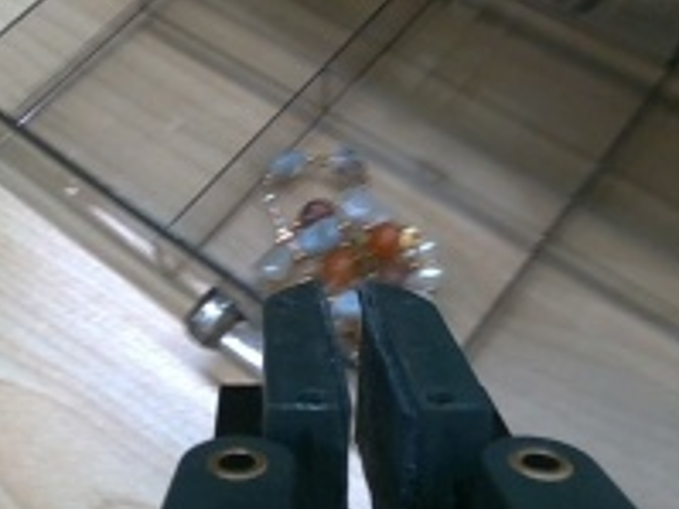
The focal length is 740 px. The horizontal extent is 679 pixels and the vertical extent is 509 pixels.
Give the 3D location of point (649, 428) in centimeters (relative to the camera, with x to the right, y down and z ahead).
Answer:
(6.9, 3.9, 16.9)

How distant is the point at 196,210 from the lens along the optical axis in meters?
0.198

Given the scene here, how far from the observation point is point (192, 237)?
0.636 ft

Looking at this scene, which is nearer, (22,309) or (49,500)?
(49,500)

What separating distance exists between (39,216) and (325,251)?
0.081m

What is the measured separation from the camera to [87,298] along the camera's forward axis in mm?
185

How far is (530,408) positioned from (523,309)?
0.083ft

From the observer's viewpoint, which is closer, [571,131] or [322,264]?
[322,264]

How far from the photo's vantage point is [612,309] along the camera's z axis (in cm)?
18.4

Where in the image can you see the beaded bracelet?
(342, 240)

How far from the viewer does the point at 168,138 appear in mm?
211

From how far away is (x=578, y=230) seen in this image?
196 mm

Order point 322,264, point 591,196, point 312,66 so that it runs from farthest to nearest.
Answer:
point 312,66 > point 591,196 > point 322,264

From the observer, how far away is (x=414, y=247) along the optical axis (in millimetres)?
190

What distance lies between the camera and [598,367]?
0.578 feet

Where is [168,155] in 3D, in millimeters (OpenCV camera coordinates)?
(-48, -28, 208)

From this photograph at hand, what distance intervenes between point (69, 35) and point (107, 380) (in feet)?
0.393

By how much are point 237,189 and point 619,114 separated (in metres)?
0.108
